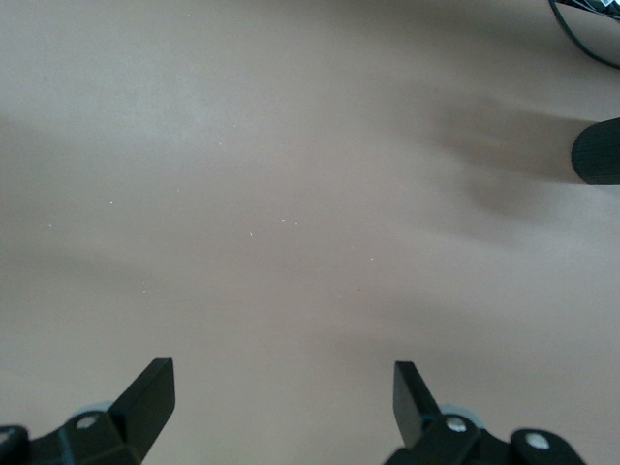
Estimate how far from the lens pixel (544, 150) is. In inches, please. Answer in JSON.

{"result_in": 22.6}

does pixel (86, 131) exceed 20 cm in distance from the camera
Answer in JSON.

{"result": true}

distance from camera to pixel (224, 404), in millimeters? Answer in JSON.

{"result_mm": 621}

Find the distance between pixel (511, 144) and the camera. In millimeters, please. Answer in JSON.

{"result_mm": 574}

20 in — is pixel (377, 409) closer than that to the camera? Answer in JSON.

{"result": false}

